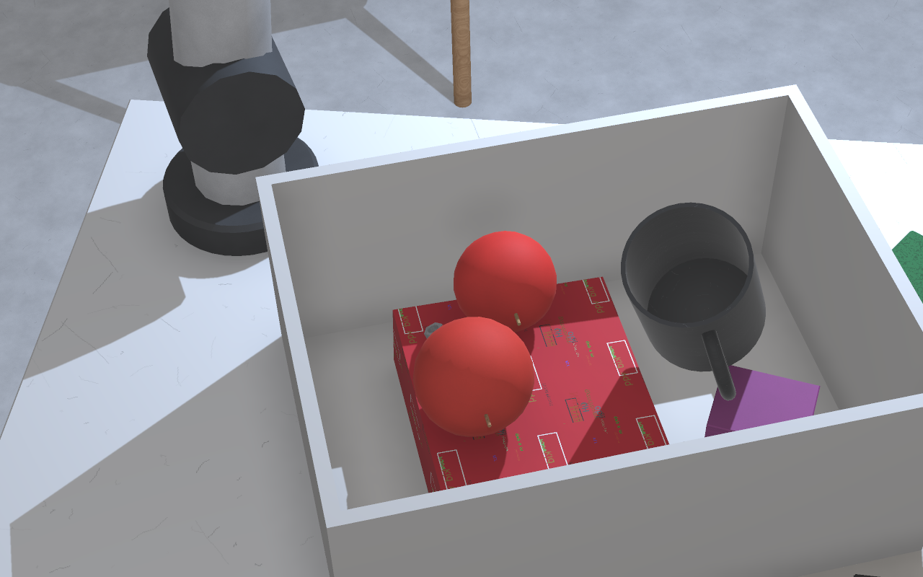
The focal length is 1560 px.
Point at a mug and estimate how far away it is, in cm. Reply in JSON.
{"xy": [694, 285], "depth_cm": 109.5}
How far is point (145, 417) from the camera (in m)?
1.169
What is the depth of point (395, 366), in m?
1.184
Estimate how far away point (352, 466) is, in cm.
113.0
